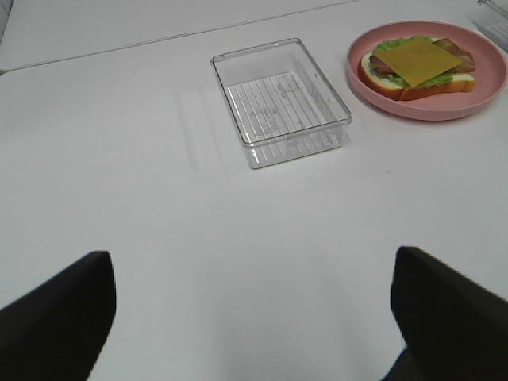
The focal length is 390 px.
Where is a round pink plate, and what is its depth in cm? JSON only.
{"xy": [490, 73], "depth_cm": 54.2}
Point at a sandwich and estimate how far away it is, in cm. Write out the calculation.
Location: (417, 67)
Endpoints: (359, 75), (473, 59)
Span in the image = √((473 − 359)² + (75 − 59)²) = 115 px
Actual span ≈ 15.3 cm
Distance = focal length × actual span / span in the image = 390 × 15.3 / 115 = 51.9 cm
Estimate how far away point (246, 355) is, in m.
0.34
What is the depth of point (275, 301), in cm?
36.5
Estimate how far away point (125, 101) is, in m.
0.58
